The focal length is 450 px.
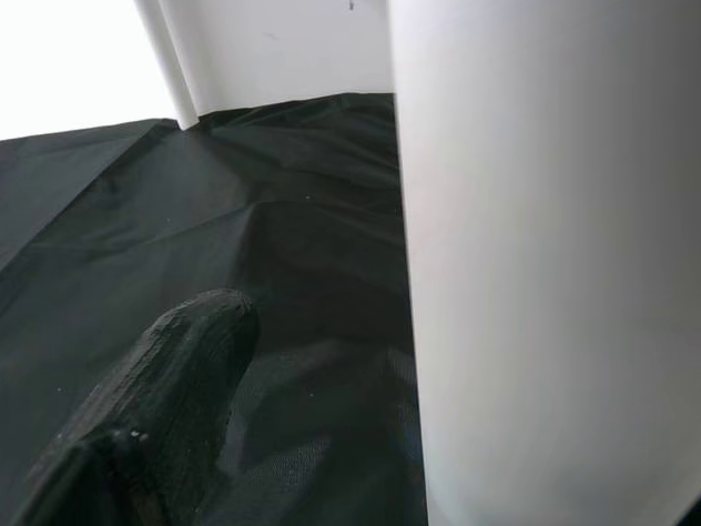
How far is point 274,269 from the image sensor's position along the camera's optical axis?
0.27 metres

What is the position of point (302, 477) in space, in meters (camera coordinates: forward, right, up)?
(0.164, -0.018, -0.078)

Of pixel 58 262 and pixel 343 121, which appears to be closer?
pixel 58 262

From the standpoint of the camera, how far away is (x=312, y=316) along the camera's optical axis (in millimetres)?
236

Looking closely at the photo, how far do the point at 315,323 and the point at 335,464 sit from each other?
0.256 ft

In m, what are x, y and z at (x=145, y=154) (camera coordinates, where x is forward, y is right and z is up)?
(0.478, -0.219, 0.116)

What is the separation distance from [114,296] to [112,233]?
0.09 m

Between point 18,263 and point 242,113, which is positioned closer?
point 18,263

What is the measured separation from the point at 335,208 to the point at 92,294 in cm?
17.0

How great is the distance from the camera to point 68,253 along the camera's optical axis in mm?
310

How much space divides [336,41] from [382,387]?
45.1 centimetres

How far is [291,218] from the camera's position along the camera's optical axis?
0.33 metres

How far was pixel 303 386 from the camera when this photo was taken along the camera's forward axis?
0.20 meters

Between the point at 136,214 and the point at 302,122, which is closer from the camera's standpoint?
the point at 136,214

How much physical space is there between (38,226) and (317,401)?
0.29 m

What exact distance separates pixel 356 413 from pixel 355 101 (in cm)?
42.2

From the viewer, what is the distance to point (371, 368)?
205mm

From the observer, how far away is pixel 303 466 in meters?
0.17

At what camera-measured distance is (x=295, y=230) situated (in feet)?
1.02

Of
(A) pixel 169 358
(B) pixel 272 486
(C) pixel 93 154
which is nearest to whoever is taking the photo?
(A) pixel 169 358

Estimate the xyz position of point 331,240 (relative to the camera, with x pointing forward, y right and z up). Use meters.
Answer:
(0.298, -0.013, 0.015)

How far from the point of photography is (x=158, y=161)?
18.11 inches

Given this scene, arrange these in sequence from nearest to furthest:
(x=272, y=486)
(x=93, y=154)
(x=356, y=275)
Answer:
(x=272, y=486), (x=356, y=275), (x=93, y=154)
